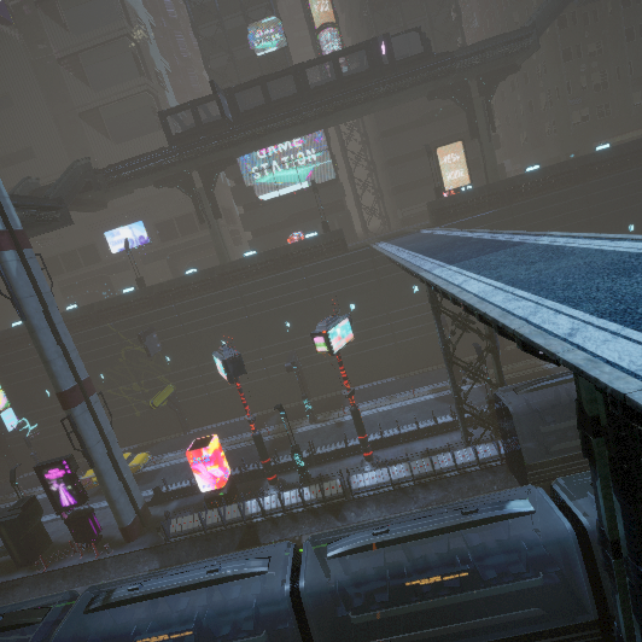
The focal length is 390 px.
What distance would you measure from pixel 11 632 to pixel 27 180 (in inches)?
1201

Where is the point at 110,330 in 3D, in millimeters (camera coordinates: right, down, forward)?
(-19122, 770, 35266)

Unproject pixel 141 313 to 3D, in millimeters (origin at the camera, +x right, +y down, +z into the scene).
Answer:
(-16271, -765, 35197)

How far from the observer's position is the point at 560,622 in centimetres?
1117

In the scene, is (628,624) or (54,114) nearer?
(628,624)

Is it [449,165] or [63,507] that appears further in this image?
[449,165]

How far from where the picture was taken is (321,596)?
43.3ft

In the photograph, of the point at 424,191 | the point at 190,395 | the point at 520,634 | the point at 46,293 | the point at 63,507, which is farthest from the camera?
the point at 424,191

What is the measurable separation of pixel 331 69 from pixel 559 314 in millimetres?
35376

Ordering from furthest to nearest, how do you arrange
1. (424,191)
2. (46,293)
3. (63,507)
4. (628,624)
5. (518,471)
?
(424,191) → (63,507) → (46,293) → (518,471) → (628,624)

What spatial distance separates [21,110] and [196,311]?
35.8m

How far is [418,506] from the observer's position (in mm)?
20940

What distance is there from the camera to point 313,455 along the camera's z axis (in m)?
25.7

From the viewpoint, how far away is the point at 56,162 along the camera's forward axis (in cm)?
4636

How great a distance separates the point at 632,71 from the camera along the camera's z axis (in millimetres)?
37288

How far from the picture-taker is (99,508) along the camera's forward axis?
28741 mm

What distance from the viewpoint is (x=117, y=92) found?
44.2 metres

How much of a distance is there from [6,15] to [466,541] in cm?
6416

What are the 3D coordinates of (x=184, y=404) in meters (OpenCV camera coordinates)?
(-12.92, 7.86, 36.83)

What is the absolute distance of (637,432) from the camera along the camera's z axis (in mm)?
6863

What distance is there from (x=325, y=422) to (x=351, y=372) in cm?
630

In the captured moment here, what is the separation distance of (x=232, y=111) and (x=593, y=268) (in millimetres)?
30658

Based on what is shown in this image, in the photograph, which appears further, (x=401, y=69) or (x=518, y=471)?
(x=401, y=69)
